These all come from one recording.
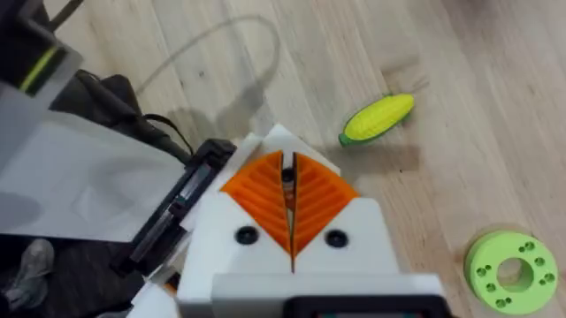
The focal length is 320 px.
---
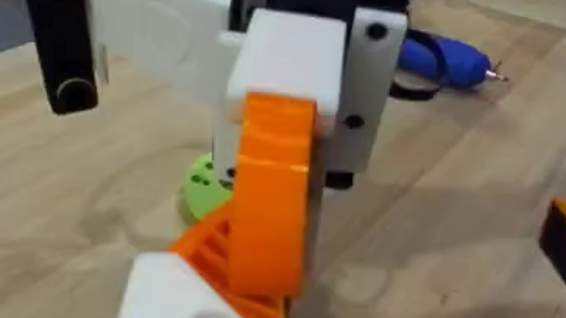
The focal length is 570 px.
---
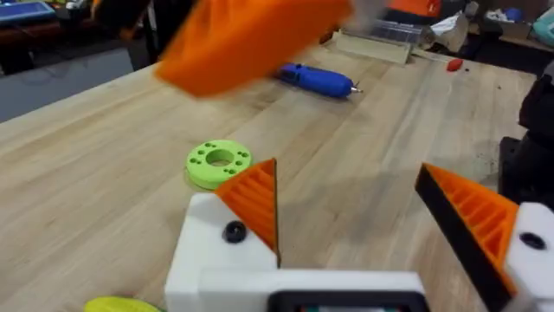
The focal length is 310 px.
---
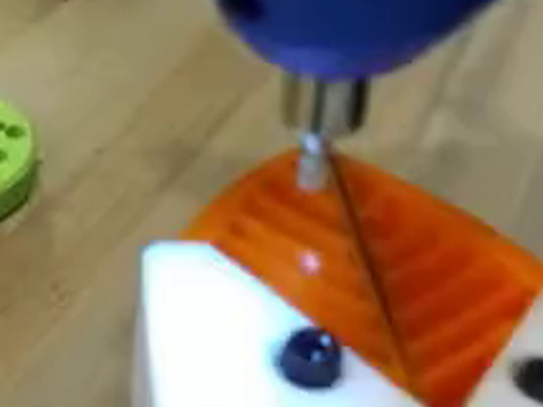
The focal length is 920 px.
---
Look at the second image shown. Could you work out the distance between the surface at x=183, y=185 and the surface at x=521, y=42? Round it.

52 cm

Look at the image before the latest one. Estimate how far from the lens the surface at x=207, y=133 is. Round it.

51 cm

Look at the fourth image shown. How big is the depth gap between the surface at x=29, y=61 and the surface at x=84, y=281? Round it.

12 cm

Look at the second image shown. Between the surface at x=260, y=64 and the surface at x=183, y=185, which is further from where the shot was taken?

the surface at x=183, y=185

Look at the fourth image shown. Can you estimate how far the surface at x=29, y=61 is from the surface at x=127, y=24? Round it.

7 cm

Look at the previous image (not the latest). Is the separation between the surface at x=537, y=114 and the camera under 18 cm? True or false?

false

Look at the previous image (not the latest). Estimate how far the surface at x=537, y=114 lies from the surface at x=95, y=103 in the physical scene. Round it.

66 cm

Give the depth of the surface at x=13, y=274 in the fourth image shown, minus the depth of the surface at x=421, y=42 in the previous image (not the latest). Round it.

-51 cm

